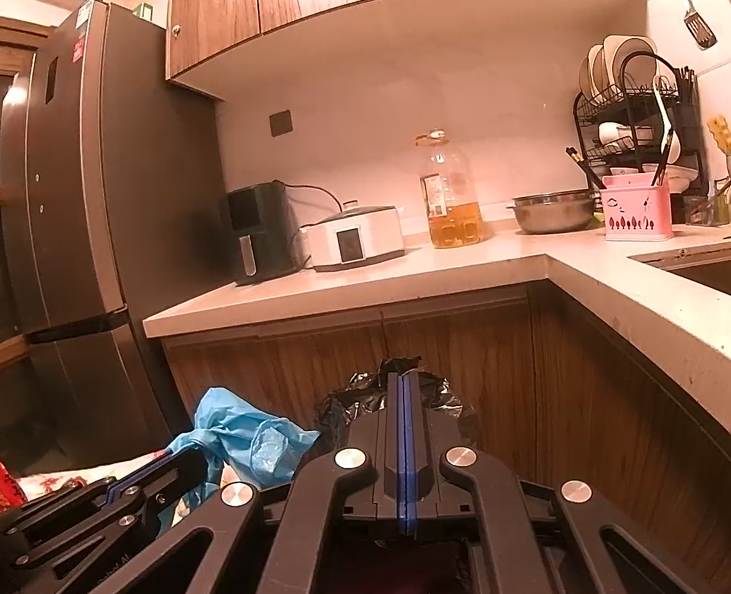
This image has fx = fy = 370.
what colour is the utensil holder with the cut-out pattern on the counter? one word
pink
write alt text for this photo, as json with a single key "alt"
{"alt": "a robot gripper in front of a kitchen counter with appliances, a bottle of oil and stacked dishes"}
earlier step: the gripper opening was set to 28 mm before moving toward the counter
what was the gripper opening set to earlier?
it was set to 28 mm
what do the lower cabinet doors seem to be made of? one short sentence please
they look like wood or a wood-grain laminate.
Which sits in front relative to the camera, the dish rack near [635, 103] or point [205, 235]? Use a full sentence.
Checking the dish rack near [635, 103] against point [205, 235], the one with less depth is the dish rack near [635, 103].
